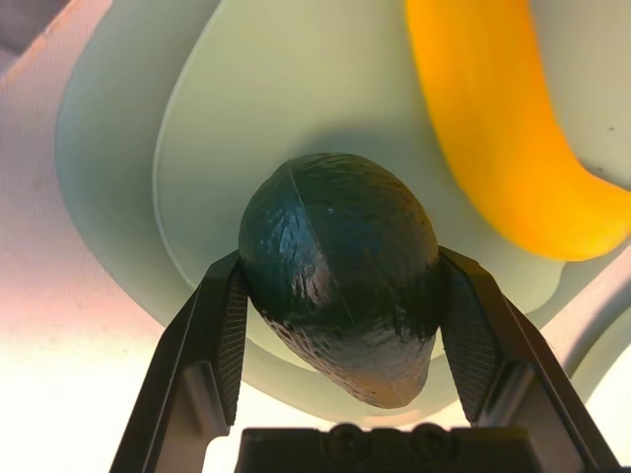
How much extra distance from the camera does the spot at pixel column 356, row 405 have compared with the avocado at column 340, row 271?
Around 4 inches deeper.
